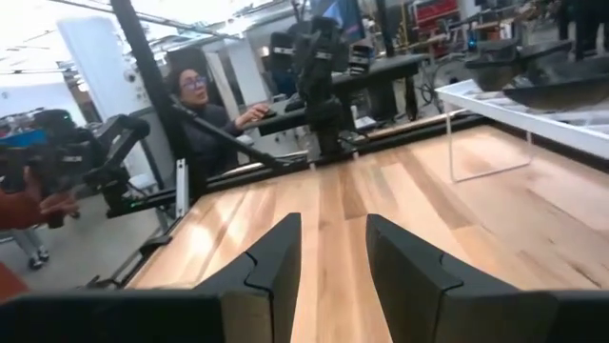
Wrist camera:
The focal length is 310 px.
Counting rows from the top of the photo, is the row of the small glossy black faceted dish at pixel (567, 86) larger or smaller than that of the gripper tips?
smaller
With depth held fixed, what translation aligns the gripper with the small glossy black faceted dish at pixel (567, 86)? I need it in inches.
right 8.1 inches and up 1.3 inches
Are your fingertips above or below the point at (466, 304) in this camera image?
above
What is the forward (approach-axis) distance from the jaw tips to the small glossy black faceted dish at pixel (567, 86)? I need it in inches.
around 6.6 inches
